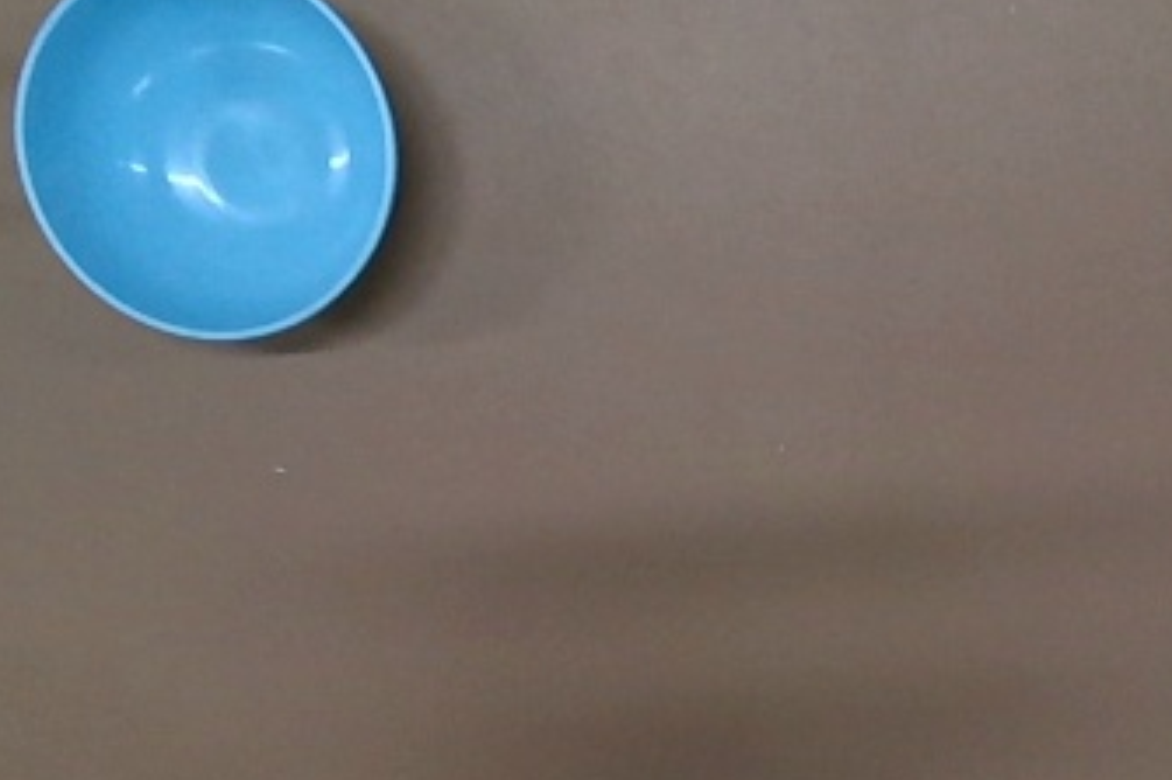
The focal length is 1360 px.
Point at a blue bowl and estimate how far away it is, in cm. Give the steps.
Location: (208, 134)
Edges: (42, 226), (367, 63)
Apparent size = sqrt((367 - 42)^2 + (226 - 63)^2) = 364 px
Actual size ≈ 13.2 cm
Depth = focal length * actual size / apparent size = 1360 * 13.2 / 364 = 49.3 cm
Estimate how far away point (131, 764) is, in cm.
58.3
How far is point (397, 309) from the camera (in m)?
0.54
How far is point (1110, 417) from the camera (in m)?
0.55
